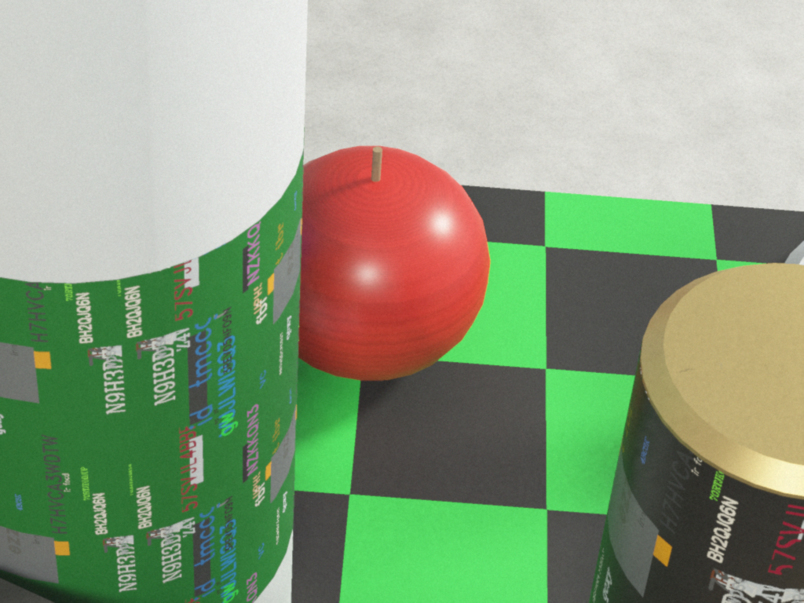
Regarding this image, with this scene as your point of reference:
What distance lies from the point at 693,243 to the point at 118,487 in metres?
0.265

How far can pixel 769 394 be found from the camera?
14.81 inches

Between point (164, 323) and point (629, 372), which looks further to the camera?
point (629, 372)

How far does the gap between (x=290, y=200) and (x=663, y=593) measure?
0.379ft

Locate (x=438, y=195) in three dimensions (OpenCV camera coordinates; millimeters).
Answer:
(10, -28, 513)

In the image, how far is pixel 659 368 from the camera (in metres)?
0.381

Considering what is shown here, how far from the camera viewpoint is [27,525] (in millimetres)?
388

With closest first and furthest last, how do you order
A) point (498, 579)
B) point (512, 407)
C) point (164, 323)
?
point (164, 323)
point (498, 579)
point (512, 407)

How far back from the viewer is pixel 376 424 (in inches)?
20.88

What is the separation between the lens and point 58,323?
13.66 inches

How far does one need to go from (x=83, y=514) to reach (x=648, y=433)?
11.5 centimetres

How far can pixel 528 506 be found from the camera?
512 millimetres

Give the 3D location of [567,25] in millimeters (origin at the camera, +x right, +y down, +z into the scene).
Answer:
(165, -275, 1901)

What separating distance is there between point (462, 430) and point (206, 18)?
238 millimetres

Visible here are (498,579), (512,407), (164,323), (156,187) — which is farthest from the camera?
(512,407)

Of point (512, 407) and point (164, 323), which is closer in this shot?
point (164, 323)

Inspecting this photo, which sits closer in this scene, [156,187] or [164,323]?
[156,187]

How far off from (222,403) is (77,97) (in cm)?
8.7

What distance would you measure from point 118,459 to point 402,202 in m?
0.155

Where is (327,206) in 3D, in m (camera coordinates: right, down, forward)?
(-0.020, -0.025, 0.506)

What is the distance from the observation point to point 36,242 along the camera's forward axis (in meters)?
0.333

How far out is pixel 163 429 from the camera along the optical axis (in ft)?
1.222

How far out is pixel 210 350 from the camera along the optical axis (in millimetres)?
366
